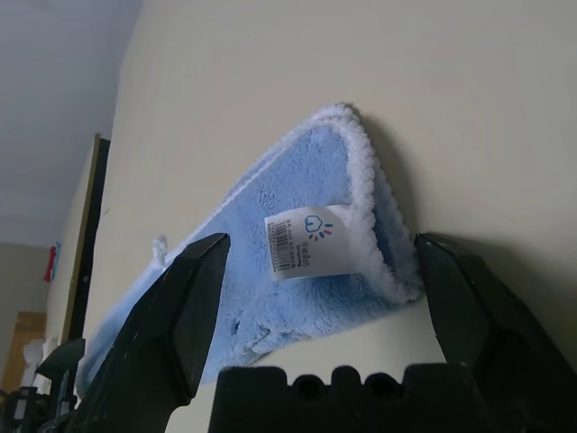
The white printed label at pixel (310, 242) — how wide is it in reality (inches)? 1.0
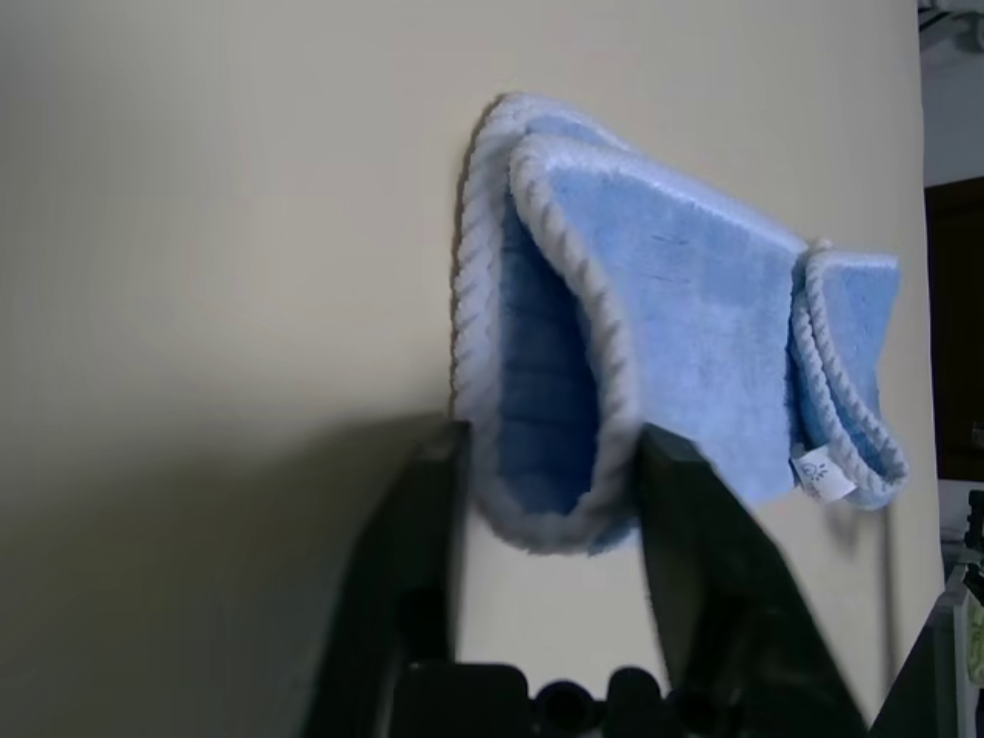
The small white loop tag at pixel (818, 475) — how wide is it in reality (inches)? 0.6
